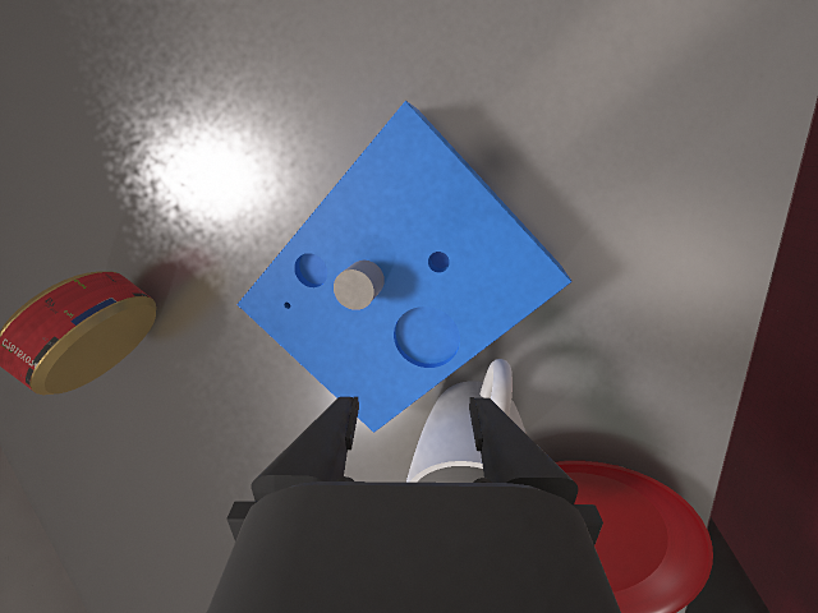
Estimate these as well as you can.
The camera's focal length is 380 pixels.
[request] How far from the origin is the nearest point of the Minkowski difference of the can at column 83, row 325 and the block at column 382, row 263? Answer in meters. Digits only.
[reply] 0.076
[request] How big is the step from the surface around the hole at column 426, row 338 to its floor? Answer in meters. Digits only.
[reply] 0.005
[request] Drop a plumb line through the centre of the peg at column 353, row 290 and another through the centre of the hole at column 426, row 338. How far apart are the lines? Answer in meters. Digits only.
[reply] 0.048
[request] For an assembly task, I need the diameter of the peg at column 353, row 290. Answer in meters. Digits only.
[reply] 0.022
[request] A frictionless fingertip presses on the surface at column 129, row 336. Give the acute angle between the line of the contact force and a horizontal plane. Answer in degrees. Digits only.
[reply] 0
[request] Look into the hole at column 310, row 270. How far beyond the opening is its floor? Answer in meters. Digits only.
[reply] 0.007
